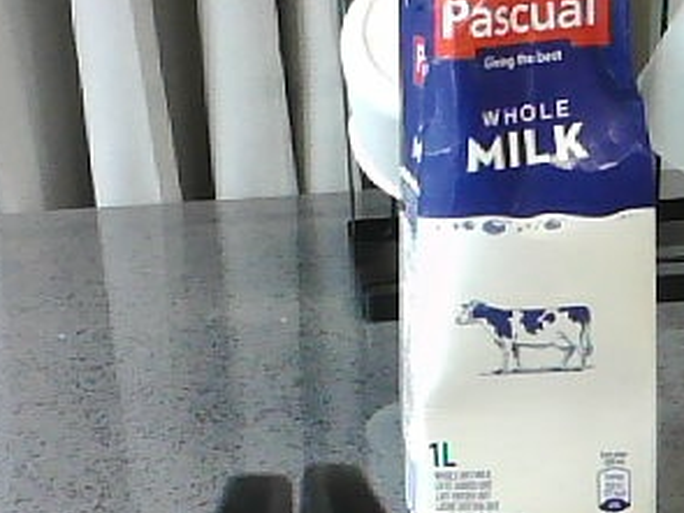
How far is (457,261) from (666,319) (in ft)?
0.78

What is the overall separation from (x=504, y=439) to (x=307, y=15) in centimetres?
44.1

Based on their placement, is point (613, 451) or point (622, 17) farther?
point (613, 451)

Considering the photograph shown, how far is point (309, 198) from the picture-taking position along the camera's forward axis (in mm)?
750

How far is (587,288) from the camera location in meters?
0.32

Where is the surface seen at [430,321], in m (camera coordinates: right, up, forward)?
(0.025, -0.019, 0.329)

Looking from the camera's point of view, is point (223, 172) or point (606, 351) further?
point (223, 172)

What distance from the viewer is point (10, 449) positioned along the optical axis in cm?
43.5

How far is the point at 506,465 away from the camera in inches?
13.58

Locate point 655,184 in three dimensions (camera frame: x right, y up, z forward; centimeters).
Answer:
(8.7, 2.0, 31.7)

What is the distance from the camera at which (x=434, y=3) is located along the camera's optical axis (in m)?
0.30

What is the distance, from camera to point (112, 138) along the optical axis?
0.76 metres

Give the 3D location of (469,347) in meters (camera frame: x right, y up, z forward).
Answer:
(0.037, -0.026, 0.329)

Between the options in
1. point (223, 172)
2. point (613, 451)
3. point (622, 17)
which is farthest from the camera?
point (223, 172)

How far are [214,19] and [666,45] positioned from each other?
1.032 feet

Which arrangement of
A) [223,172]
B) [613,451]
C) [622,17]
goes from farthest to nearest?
[223,172]
[613,451]
[622,17]

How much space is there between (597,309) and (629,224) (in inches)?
1.03

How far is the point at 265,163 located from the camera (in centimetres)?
76.1

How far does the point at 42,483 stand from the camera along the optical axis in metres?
0.41

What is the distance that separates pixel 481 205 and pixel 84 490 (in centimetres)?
18.4

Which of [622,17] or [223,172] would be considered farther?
[223,172]

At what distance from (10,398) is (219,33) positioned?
0.33 metres

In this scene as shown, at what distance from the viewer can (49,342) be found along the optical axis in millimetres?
536
